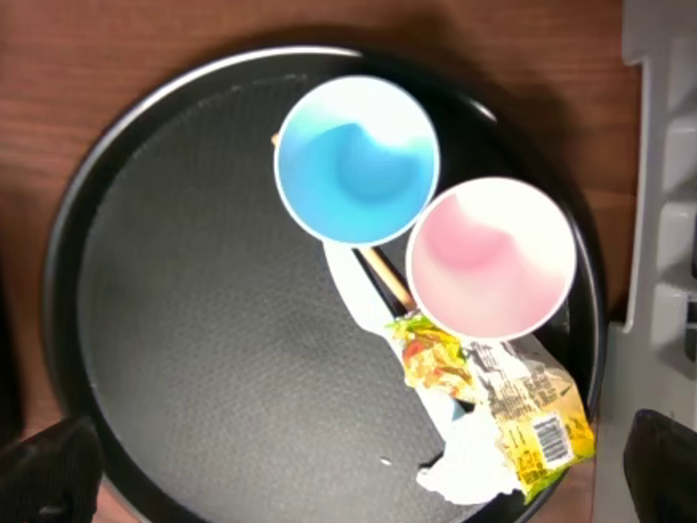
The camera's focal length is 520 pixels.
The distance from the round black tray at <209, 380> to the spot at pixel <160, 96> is 19 cm.
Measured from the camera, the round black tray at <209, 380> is 36 cm away.
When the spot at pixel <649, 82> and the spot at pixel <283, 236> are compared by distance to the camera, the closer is the spot at pixel <649, 82>.
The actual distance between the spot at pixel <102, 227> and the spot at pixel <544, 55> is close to 30 cm.
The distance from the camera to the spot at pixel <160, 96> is 32 cm.
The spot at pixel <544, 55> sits 30 cm from the camera.
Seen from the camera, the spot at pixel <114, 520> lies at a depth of 39 cm.
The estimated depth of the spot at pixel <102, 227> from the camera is 35 cm.
